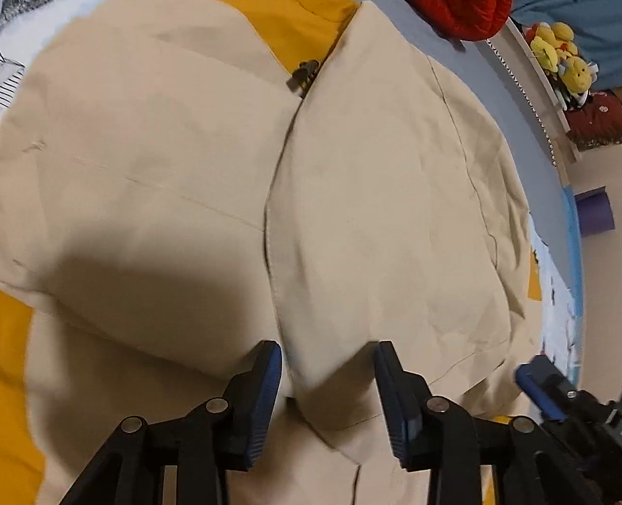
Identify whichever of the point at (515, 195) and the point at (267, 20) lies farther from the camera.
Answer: Comparing the point at (515, 195) with the point at (267, 20), the object at greater depth is the point at (515, 195).
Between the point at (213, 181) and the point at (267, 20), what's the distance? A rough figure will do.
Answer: Between the point at (213, 181) and the point at (267, 20), the distance is 118 mm.
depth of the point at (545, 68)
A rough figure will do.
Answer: The depth of the point at (545, 68) is 693 mm.
